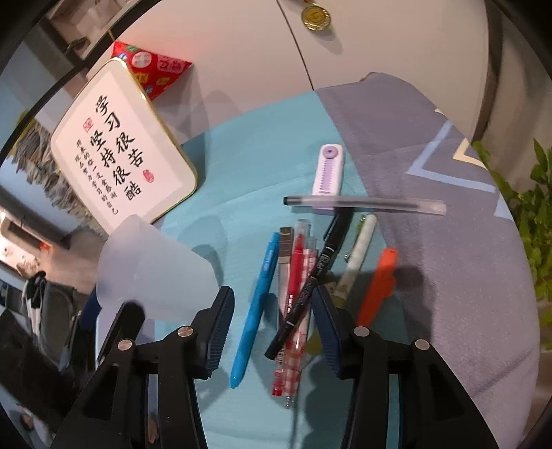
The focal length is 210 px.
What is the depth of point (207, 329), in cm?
7.8
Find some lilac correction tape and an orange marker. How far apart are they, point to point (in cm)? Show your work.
Lilac correction tape: pixel (327, 173), depth ≈ 18.7 cm
Orange marker: pixel (375, 286), depth ≈ 13.7 cm
Gap in the image plane ≈ 9.7 cm
Depth gap = 18.7 − 13.7 = 5.0 cm
Total distance = √(gap in the image plane² + depth gap²) = √(9.7² + 5.0²) = 10.9 cm
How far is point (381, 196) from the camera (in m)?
0.171
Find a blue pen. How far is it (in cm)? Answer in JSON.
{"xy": [255, 311], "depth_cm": 16.5}
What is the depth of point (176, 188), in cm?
25.8
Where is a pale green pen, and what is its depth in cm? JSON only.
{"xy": [355, 255], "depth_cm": 14.8}
